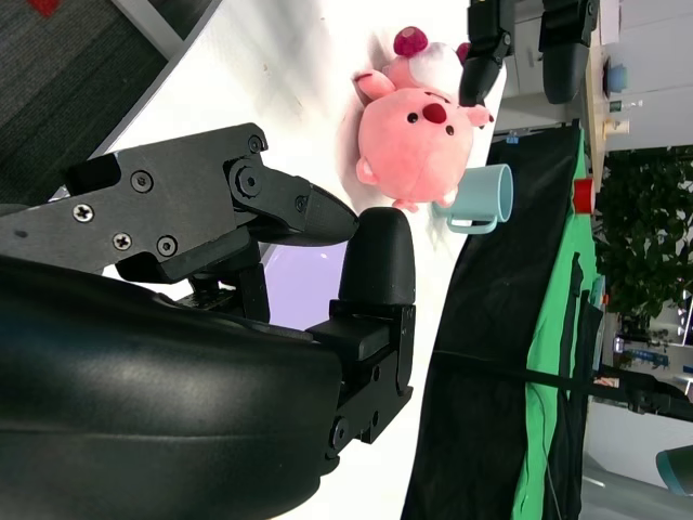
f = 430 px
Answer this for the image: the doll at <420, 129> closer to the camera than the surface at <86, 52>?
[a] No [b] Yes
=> [b]
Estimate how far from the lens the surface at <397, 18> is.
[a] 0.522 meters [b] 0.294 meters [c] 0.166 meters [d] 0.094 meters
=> [a]
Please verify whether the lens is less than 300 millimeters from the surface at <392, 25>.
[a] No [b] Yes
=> [a]
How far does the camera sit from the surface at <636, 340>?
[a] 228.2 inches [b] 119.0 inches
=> [b]
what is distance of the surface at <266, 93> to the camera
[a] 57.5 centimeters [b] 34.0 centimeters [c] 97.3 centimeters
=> [b]
